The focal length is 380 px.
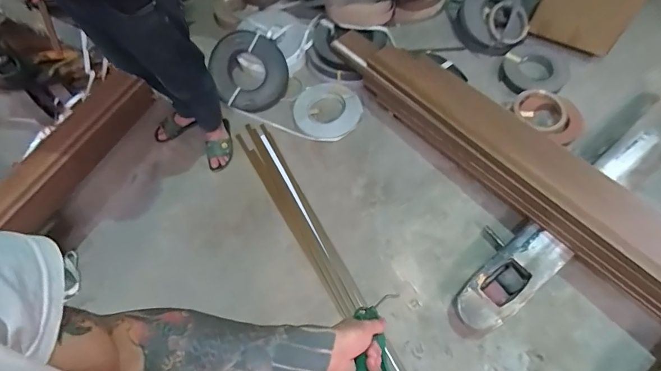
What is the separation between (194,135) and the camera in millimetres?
1612

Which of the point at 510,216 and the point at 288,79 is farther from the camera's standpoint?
the point at 288,79

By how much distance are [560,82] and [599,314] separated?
35.41 inches

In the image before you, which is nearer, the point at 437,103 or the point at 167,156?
the point at 437,103

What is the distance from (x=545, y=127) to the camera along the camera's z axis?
1475 millimetres

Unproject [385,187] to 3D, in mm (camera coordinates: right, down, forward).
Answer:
(205, 7, 1440)

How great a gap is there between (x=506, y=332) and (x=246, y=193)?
3.284 ft

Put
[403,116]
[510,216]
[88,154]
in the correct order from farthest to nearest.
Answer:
1. [403,116]
2. [510,216]
3. [88,154]

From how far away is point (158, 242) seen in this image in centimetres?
136.6

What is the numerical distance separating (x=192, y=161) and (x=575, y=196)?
1.45 metres

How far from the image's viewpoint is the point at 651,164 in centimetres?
128.5

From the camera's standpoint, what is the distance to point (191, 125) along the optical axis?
1601mm

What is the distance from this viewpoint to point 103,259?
132.6 centimetres

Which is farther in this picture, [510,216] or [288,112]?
[288,112]

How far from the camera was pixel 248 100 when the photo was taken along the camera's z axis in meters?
1.61

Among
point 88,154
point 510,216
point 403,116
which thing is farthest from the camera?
point 403,116

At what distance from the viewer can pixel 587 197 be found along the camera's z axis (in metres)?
1.29

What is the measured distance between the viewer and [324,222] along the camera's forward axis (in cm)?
148.2

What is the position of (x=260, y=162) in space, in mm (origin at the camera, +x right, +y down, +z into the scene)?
(-282, -91, 1541)

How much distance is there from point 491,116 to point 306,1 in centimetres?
92.1

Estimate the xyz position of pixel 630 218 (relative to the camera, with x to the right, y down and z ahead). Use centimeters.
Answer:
(98.8, 11.0, 126.3)

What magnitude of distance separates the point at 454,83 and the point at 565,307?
82.9 centimetres

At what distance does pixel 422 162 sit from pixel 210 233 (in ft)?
2.64
